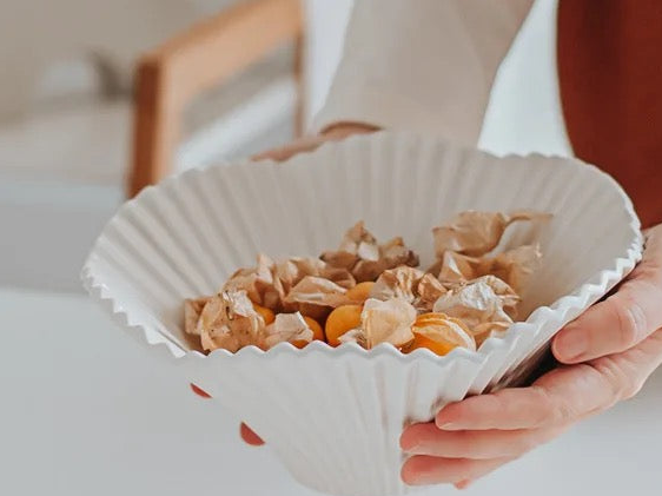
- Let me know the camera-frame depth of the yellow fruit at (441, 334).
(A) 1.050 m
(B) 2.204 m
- (A)
